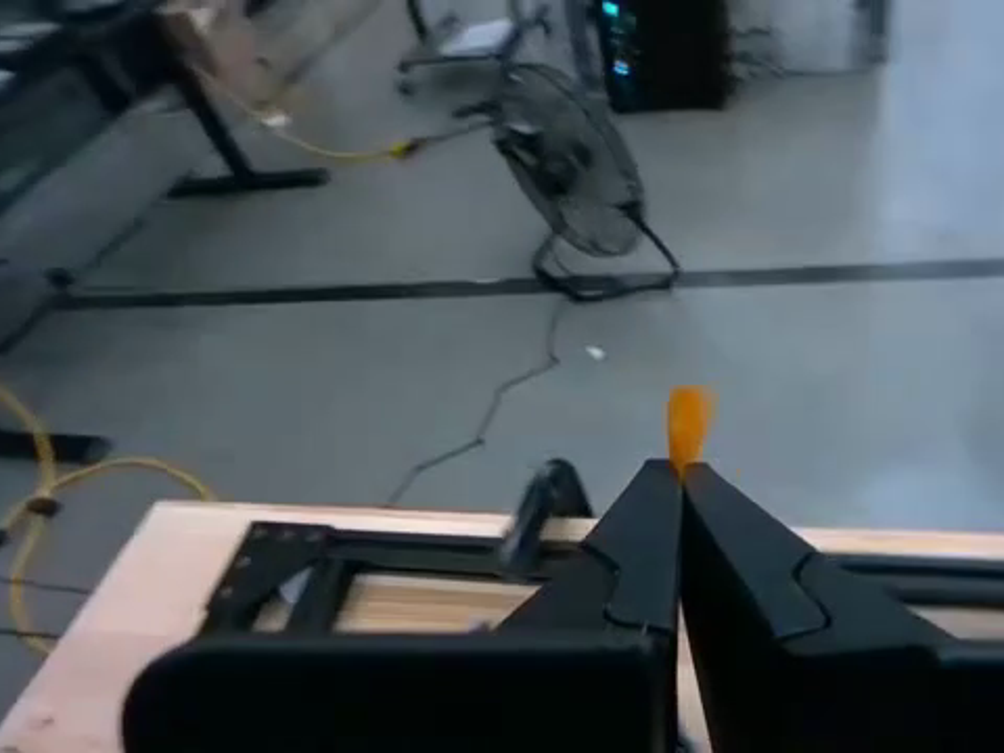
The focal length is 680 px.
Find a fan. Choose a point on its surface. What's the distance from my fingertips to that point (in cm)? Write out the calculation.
Where the fingertips would meet: pixel (669, 501), depth ≈ 11.0 cm
Fan: pixel (553, 132), depth ≈ 167.2 cm
Ahead = object depth - fingertip depth = 167.2 - 11.0 = 156.2 cm
Right of the fingertips ≈ -14.2 cm
Down from the fingertips ≈ -63.6 cm
Total distance = √(ahead² + right² + down²) = √(156.2² + (-14.2)² + (-63.6)²) = 169.2 cm
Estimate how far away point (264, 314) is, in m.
2.18
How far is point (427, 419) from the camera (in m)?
1.73
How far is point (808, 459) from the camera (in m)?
1.45
